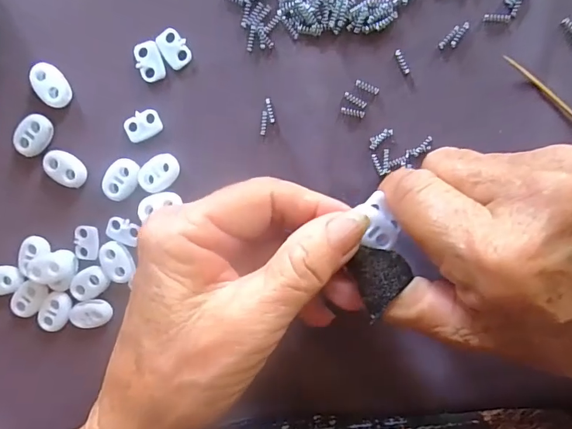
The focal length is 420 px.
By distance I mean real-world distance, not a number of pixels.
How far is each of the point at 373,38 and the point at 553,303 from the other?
14.1 cm

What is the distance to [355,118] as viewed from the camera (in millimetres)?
202

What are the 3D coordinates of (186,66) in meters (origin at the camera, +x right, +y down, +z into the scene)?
(-0.049, -0.073, 0.211)

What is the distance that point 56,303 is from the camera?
0.772ft

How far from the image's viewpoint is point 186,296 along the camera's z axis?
14.5cm

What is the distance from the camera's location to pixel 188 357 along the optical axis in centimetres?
14.0

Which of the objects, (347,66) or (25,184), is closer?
(347,66)

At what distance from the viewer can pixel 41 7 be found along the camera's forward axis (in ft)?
0.713

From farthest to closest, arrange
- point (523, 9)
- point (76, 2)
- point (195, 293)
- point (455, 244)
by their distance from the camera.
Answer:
1. point (76, 2)
2. point (523, 9)
3. point (195, 293)
4. point (455, 244)

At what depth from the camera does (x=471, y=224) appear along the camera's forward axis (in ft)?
0.400

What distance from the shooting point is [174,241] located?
0.480 ft

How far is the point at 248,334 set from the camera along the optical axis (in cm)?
14.0

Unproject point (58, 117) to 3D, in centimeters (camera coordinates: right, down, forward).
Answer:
(-11.6, -5.0, 22.5)

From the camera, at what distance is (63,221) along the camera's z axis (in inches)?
9.22

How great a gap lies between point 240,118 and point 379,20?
8.1cm

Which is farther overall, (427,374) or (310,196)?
(427,374)

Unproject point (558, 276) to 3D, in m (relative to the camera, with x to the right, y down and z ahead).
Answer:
(0.078, 0.018, 0.113)

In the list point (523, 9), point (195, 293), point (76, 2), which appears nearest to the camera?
point (195, 293)

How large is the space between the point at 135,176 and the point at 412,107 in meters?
0.142

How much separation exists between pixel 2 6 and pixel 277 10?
0.138m

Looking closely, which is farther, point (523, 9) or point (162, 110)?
point (162, 110)

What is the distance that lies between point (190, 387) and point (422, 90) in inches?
6.33

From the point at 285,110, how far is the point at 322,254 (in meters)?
0.090
